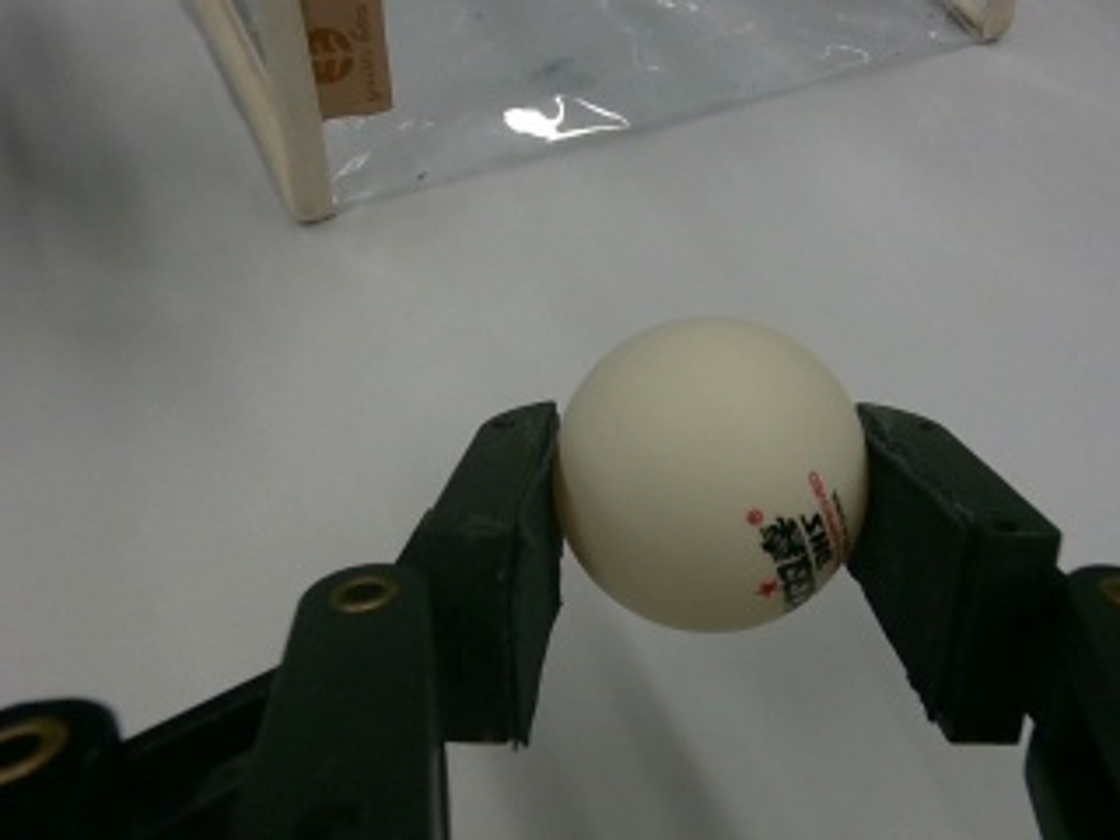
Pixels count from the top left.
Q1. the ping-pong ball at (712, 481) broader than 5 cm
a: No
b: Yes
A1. a

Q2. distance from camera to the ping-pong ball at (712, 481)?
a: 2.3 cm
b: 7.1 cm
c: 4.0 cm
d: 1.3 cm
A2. b

